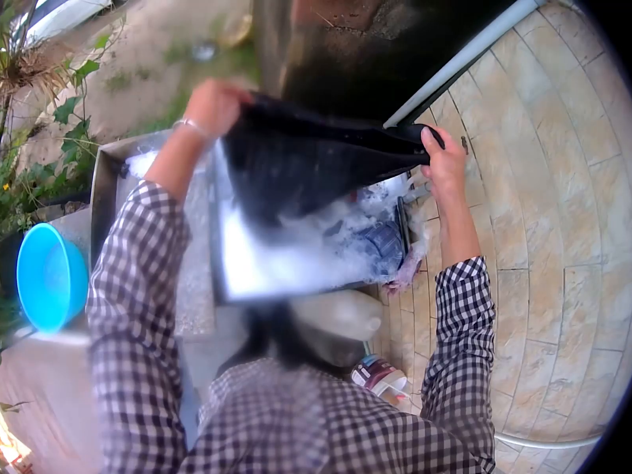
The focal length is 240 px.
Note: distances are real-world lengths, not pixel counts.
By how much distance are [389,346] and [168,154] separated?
0.99 metres

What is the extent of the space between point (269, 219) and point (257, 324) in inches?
29.00

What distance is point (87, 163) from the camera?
1.18 metres

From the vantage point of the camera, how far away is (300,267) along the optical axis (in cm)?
61.0

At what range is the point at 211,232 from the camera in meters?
0.59

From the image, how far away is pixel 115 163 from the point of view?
0.56 m

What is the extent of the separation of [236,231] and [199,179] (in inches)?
8.51

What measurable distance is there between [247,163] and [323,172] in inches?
5.51

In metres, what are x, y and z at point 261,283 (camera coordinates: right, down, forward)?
(-0.133, 0.116, 0.585)

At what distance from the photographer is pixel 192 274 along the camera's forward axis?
53.5 cm

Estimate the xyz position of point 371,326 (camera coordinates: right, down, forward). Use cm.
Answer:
(22.7, 34.8, 90.0)

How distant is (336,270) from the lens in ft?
2.07

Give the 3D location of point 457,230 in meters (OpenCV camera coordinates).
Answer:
(0.206, -0.009, 0.310)

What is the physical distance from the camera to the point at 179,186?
0.23m

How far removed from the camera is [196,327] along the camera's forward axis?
18.59 inches

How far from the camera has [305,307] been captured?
1.00 m
